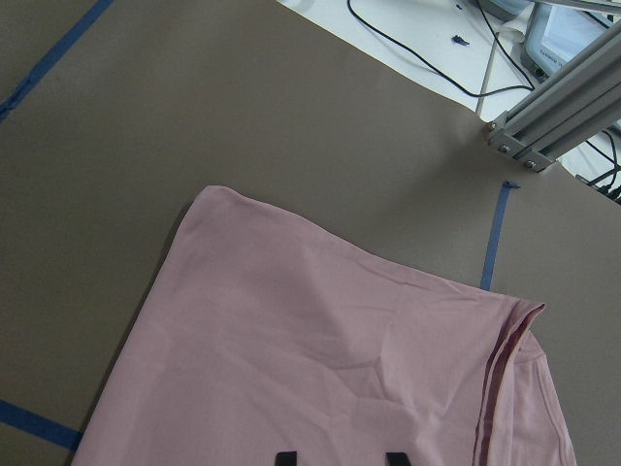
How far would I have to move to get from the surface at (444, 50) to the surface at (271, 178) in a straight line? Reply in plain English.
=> The segment joining the surface at (444, 50) and the surface at (271, 178) has a length of 43.7 centimetres.
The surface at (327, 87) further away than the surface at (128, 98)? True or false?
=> true
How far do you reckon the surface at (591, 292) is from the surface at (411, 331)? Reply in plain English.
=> The distance separating the surface at (591, 292) and the surface at (411, 331) is roughly 21.1 centimetres.
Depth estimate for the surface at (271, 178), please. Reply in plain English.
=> Measured from the camera, the surface at (271, 178) is 36.8 centimetres away.
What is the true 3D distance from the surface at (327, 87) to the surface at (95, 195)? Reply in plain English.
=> A straight line from the surface at (327, 87) to the surface at (95, 195) would be 22.5 centimetres long.
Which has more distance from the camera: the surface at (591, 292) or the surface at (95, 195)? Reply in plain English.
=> Between the surface at (95, 195) and the surface at (591, 292), the one lying at greater depth is the surface at (591, 292).
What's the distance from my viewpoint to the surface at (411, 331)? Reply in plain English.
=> The z-distance from the camera to the surface at (411, 331) is 35.9 centimetres.
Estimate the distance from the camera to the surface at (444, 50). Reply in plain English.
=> The camera depth at the surface at (444, 50) is 66.4 centimetres.
